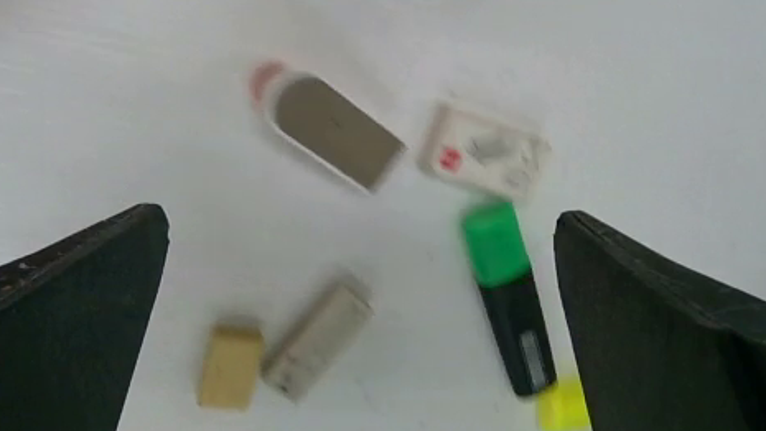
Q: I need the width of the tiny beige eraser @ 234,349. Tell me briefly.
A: To grasp the tiny beige eraser @ 234,349, the gripper must open about 0.022 m.
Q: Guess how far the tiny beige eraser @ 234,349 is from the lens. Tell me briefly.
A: The tiny beige eraser @ 234,349 sits 0.275 m from the camera.
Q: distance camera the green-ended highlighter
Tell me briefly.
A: The camera sees the green-ended highlighter at a depth of 0.299 m.
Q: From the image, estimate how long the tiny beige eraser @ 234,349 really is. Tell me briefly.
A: Taking its longest dimension, the tiny beige eraser @ 234,349 measures about 0.034 m.
